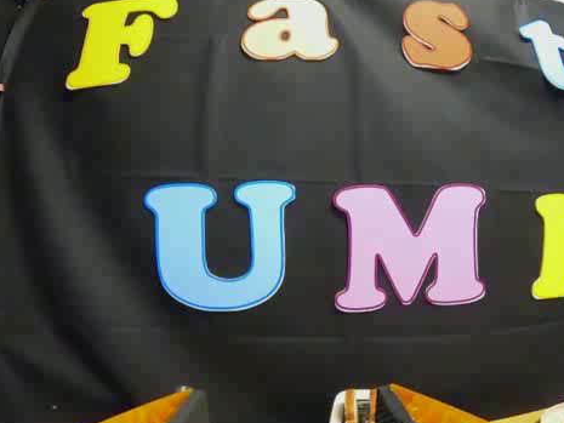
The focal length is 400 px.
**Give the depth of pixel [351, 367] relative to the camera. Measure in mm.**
The camera is 791 mm from pixel [351, 367].

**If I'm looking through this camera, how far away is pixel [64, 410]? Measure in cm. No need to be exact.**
It's about 78 cm away.

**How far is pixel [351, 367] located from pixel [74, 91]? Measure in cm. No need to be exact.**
Approximately 101 cm.

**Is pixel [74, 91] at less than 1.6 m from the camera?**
yes

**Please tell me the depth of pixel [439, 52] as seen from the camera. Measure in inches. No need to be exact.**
Roughly 33 in.

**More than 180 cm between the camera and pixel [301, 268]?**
no

